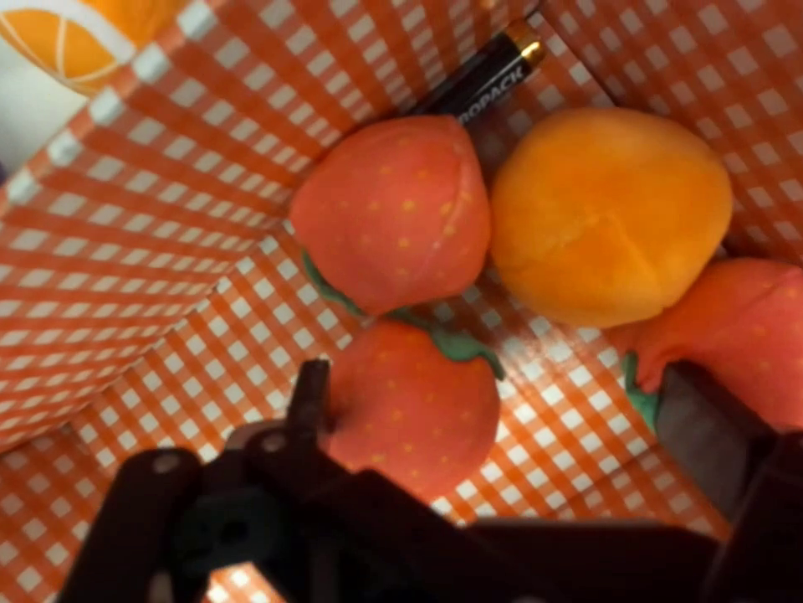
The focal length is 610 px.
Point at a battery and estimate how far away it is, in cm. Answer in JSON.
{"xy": [493, 76], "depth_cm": 17.0}
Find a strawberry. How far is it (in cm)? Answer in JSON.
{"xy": [417, 414], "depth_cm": 15.4}
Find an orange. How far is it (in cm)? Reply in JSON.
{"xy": [610, 219], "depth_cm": 14.1}
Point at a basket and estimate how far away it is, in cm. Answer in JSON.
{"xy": [112, 276], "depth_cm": 15.0}
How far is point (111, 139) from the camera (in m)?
0.108
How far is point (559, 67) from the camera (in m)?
0.178
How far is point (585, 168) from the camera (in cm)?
14.4
